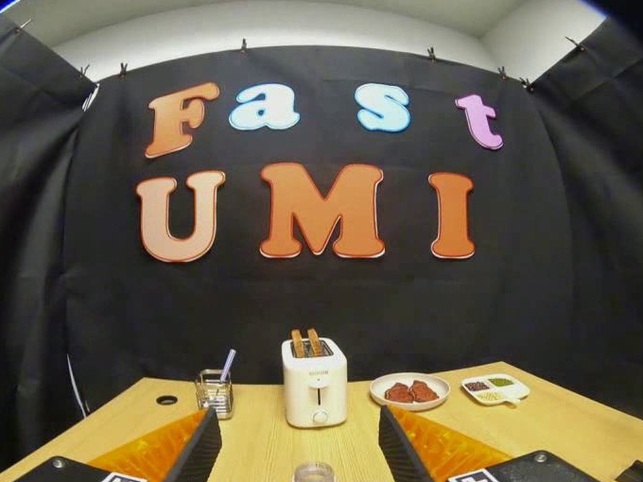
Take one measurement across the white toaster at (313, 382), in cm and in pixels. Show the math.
Actual size ≈ 11.6 cm
Edges: (283, 384), (347, 380)
Size in the image = √((347 − 283)² + (384 − 380)²) = 64 px
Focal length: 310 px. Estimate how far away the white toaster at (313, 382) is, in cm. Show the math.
Depth = focal length × actual size / size in the image = 310 × 11.6 / 64 = 56.2 cm
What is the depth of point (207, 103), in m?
0.822
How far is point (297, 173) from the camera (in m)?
0.821
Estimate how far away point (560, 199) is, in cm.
84.7
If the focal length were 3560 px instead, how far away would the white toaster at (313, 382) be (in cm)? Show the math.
Depth = focal length × actual size / size in the image = 3560 × 11.6 / 64 = 645.2 cm
